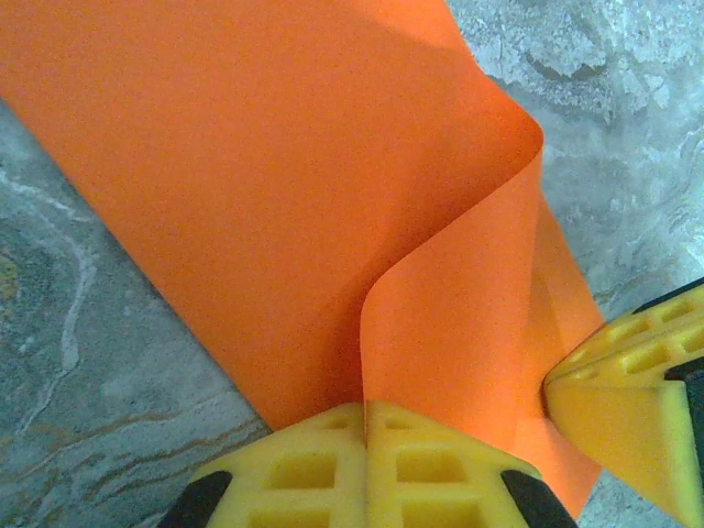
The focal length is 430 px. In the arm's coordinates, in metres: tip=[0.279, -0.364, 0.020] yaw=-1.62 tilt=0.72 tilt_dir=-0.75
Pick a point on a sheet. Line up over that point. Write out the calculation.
Sheet: at (286, 186)
Spot straight below the gripper: (357, 423)
Gap right in the picture ≈ -0.018 m
Gap up in the picture ≈ 0.051 m
Picture right, in the arm's axes = (cos(yaw), sin(yaw)) = (cos(-1.62), sin(-1.62)) = (-0.049, -0.999)
Picture up, in the arm's axes = (-sin(yaw), cos(yaw)) = (0.999, -0.049)
Move = gap right × picture right + gap up × picture up = -0.018 × (-0.049, -0.999) + 0.051 × (0.999, -0.049) = (0.052, 0.015) m
New position = tip + move = (0.279, -0.364) + (0.052, 0.015) = (0.331, -0.349) m
Distance to move = √(0.052² + 0.015²) = 0.054 m
Lined up to begin with (within 0.02 m)? 0.054 ≥ 0.02, so no
